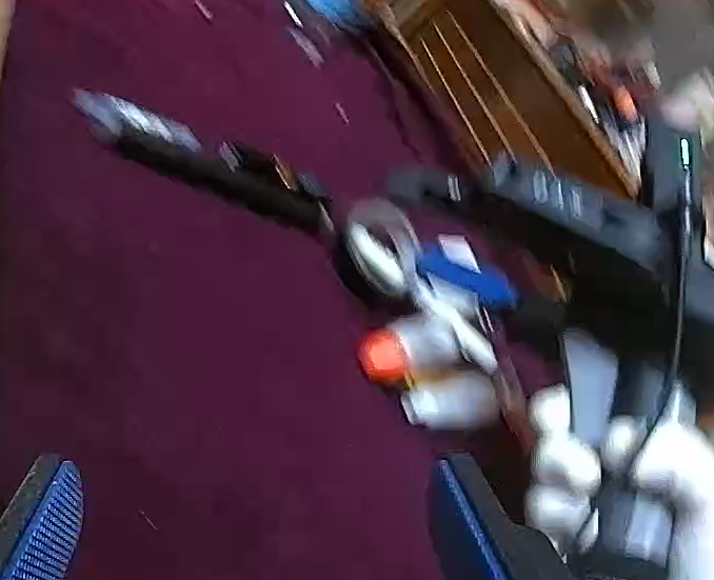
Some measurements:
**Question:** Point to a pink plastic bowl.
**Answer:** pink plastic bowl not found

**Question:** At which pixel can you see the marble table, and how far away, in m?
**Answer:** can't see any marble table

**Question:** Depth of the wooden cabinet at column 510, row 55 from the viewer? Roughly is fine.
**Answer:** 1.32 m

**Question:** What's the camera's distance to the spot at pixel column 683, row 223? Roughly is fine.
**Answer:** 0.24 m

